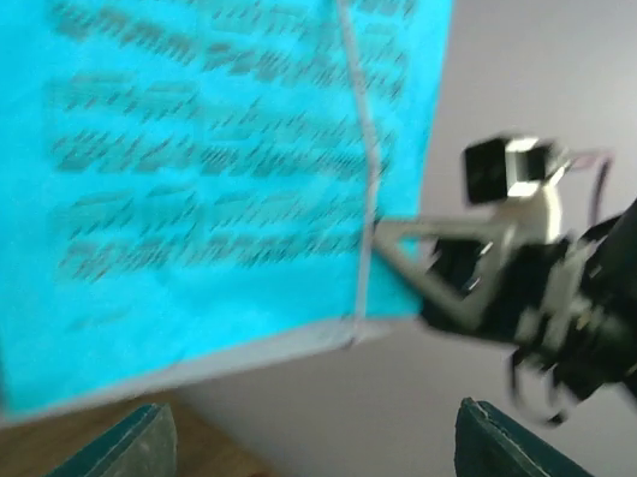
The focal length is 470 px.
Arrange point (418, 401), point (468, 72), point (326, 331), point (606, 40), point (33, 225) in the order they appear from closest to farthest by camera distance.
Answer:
point (33, 225)
point (326, 331)
point (606, 40)
point (468, 72)
point (418, 401)

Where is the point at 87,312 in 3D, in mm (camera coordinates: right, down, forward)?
(-81, 26, 161)

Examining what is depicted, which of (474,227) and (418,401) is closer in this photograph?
(474,227)

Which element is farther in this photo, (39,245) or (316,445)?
(316,445)

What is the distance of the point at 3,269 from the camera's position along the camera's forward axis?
0.142m

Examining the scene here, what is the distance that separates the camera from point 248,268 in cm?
21.0

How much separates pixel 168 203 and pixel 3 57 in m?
0.068

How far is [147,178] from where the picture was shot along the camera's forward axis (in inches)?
6.82

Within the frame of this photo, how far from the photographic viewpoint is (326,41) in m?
0.215

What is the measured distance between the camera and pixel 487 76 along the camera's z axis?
0.675 m

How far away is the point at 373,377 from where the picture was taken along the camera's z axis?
0.775 m

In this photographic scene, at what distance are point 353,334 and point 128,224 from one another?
132 mm

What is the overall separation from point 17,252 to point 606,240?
325 mm

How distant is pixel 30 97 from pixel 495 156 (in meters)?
0.251

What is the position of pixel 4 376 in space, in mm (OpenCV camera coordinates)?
(-99, 43, 143)

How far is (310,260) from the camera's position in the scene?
0.235m

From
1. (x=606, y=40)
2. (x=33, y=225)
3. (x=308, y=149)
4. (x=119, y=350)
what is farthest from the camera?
(x=606, y=40)

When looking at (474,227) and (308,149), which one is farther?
(474,227)

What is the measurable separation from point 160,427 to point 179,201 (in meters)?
0.114

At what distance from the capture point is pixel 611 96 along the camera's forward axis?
611 millimetres

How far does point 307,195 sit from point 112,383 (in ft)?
0.384

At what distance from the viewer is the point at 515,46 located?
65.7 centimetres

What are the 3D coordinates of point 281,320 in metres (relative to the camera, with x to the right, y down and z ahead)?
(-0.018, 0.040, 0.228)
